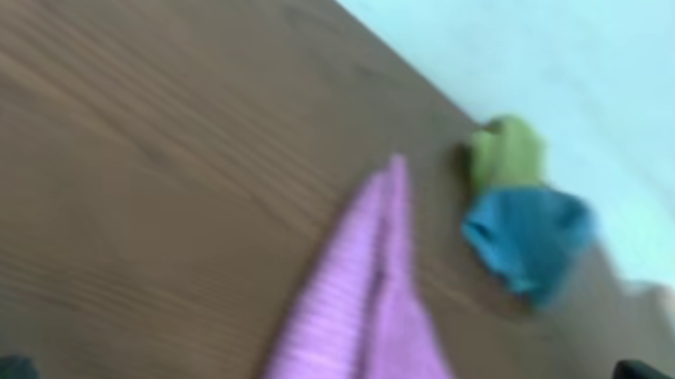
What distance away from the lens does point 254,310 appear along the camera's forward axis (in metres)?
0.33

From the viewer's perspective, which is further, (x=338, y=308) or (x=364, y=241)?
(x=364, y=241)

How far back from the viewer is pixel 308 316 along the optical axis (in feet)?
1.18

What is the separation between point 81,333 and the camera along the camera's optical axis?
0.796ft

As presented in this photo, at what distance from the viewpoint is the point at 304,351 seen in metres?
0.34

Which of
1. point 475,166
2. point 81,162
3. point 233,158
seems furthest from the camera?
point 475,166

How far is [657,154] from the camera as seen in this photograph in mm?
992

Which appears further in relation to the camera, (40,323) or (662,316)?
(662,316)

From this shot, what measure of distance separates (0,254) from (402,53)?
0.60m

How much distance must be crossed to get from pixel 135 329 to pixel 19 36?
0.513ft

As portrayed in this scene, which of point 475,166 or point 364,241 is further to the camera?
point 475,166

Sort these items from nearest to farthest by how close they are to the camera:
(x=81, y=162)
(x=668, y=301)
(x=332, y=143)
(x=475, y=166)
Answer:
1. (x=81, y=162)
2. (x=332, y=143)
3. (x=475, y=166)
4. (x=668, y=301)

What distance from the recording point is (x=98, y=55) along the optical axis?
33.1cm

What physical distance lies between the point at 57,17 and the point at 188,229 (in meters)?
0.14

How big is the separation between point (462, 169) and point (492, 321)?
0.21 meters

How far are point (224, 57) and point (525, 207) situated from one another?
36.7cm

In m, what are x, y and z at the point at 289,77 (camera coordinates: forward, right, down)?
(0.493, -0.039, -0.091)

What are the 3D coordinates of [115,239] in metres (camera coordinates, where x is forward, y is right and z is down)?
(0.279, -0.103, 0.023)

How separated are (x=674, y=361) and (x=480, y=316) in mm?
679

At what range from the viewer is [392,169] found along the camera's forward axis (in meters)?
0.55

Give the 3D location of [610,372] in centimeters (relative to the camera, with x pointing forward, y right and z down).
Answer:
(74.7, 32.8, 22.0)

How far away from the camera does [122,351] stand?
9.96 inches

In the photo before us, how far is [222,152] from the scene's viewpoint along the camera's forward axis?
1.227 ft
